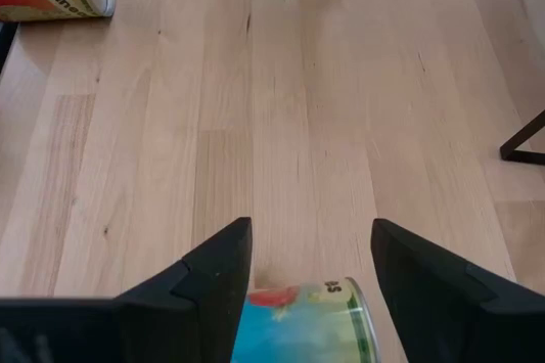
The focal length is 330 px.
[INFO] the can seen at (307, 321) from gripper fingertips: 8.0 centimetres.
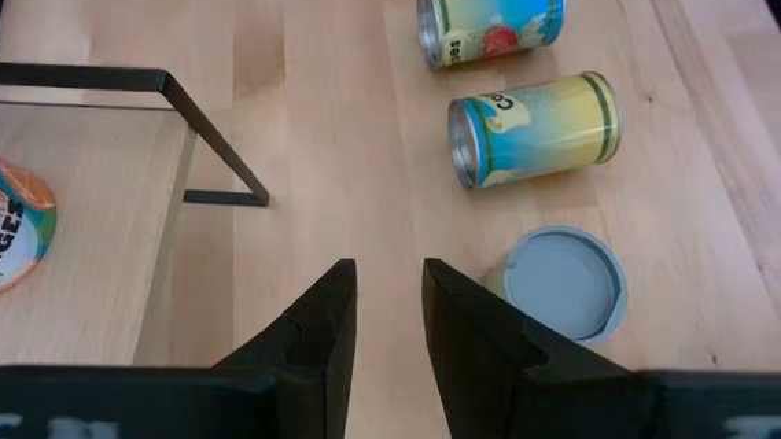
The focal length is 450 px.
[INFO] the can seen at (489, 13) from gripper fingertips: 29.0 centimetres.
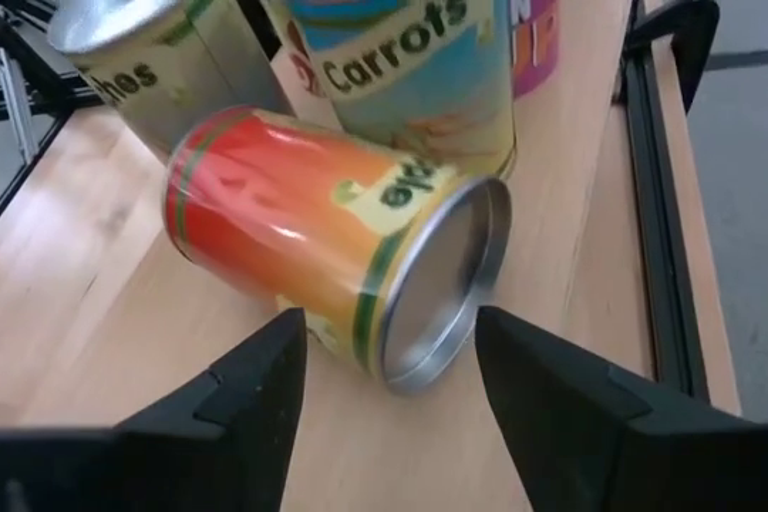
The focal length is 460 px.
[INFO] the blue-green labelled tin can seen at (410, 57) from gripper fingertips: 7.9 centimetres.
